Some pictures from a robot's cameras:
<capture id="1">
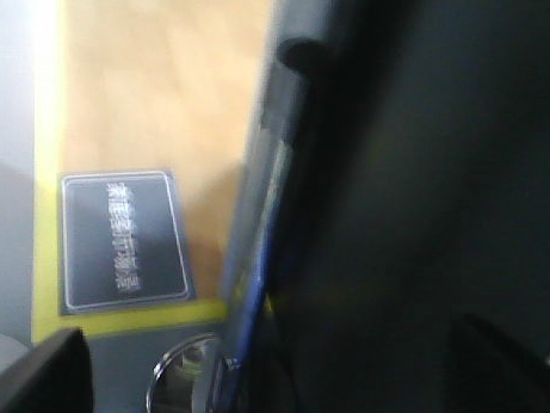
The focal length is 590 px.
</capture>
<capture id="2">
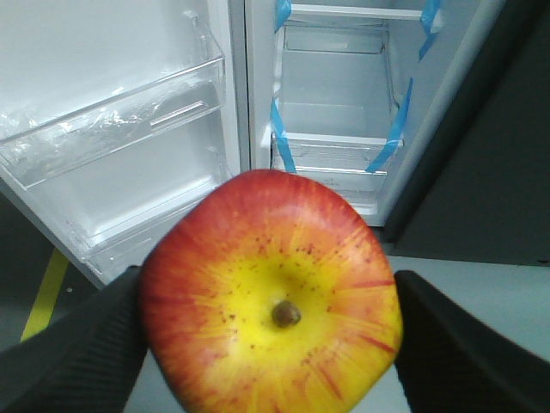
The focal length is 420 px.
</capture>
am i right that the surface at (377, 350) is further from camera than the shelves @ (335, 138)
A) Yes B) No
B)
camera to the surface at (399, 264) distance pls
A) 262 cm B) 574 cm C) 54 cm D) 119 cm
D)
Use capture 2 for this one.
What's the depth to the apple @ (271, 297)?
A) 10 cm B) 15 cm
A)
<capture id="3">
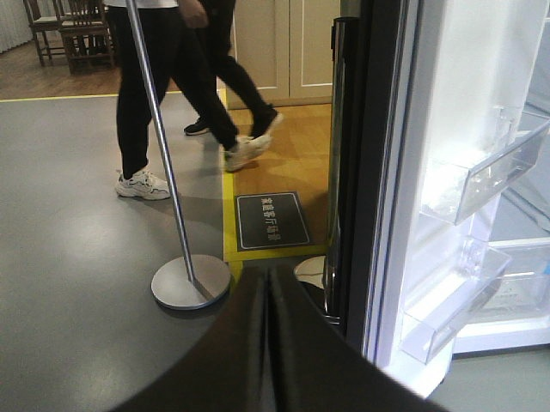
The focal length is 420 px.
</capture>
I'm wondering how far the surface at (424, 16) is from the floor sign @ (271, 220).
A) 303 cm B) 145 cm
B)
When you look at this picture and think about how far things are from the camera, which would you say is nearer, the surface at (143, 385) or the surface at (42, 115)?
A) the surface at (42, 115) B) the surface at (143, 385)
B)
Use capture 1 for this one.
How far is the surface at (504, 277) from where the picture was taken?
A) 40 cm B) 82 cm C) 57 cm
C)
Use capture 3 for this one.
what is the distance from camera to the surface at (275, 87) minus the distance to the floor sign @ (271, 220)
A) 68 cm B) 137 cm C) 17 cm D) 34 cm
B)
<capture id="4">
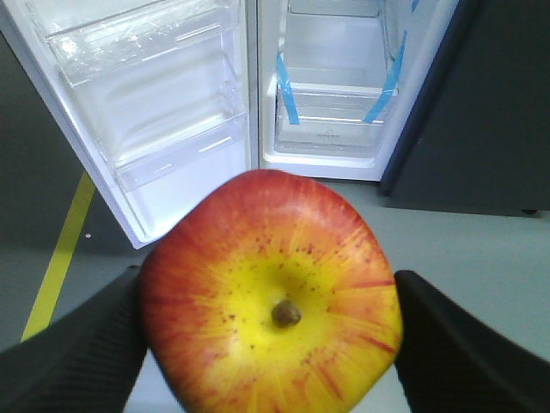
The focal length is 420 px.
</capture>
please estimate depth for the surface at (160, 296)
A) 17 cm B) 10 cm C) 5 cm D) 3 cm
B)
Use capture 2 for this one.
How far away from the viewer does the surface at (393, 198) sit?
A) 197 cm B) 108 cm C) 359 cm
B)
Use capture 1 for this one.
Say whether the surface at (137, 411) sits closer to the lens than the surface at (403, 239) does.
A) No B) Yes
A)
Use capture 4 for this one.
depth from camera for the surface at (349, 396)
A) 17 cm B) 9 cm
B)
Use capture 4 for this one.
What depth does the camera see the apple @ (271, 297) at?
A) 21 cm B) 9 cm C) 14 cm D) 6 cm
B)
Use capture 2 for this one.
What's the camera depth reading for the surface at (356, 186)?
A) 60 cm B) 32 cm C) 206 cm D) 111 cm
D)
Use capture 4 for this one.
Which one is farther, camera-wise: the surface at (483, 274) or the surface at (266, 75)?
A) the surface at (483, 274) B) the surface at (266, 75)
A)
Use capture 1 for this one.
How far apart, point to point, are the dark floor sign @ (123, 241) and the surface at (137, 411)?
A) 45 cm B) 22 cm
A)
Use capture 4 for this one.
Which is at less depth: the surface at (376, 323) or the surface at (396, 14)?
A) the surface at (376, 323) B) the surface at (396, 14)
A)
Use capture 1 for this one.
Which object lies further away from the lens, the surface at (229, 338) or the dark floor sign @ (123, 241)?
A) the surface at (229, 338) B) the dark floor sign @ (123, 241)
B)
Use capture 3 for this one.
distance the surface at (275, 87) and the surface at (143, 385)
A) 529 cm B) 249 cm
B)
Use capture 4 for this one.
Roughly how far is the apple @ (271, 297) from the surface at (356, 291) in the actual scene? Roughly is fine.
2 cm.
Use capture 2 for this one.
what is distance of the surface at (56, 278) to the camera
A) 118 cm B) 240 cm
A)
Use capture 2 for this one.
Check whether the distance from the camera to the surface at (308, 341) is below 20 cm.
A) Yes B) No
A)
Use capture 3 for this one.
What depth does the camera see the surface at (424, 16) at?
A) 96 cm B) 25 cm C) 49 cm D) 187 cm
C)
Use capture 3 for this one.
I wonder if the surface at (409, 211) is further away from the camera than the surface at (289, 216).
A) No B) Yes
A)
